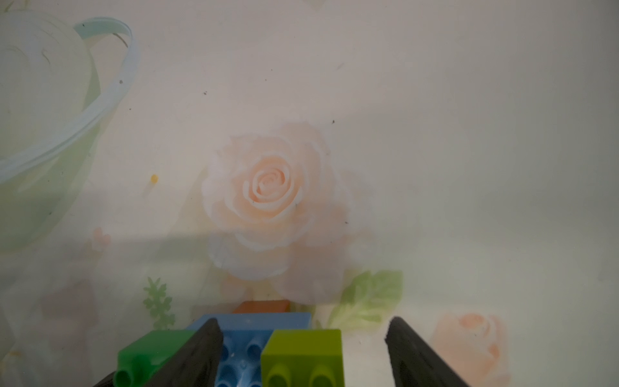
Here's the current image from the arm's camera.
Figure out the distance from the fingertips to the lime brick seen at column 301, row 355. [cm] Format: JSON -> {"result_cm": 1.7}
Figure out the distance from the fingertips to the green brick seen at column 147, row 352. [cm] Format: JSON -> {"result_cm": 6.8}
